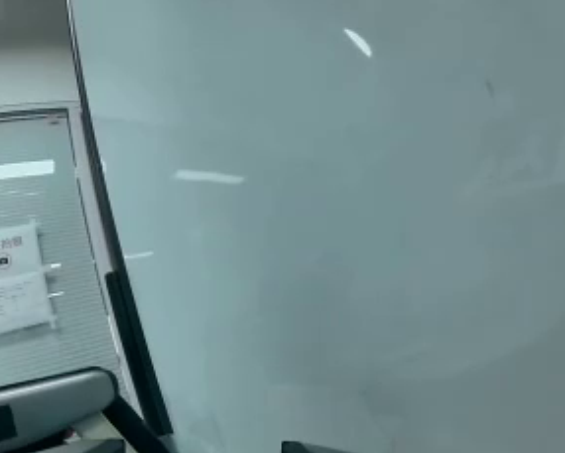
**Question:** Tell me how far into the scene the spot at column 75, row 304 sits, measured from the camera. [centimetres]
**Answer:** 99.3

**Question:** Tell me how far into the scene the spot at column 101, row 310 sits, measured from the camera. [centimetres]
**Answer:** 105.4

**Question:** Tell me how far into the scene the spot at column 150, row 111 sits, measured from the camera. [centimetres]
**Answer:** 20.2

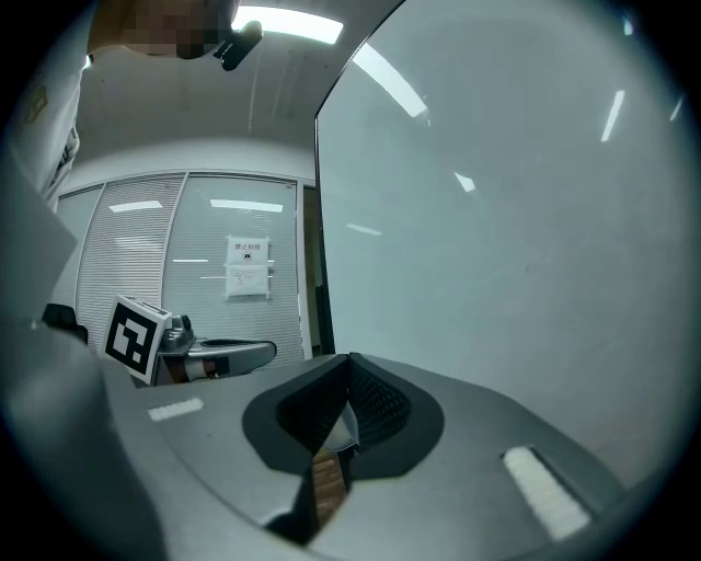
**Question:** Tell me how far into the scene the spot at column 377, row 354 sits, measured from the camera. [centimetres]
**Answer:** 19.8

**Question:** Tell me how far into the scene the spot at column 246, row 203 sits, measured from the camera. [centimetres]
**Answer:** 120.8

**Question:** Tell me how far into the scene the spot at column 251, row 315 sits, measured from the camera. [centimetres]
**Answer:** 107.3

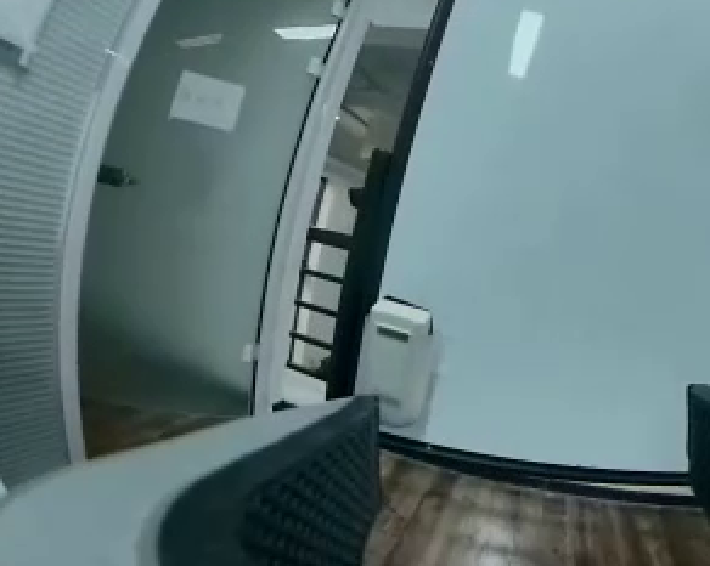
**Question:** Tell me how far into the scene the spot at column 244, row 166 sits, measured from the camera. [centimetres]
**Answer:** 160.0

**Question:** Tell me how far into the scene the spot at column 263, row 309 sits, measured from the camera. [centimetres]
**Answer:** 191.5

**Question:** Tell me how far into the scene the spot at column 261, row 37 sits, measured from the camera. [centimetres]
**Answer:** 139.0

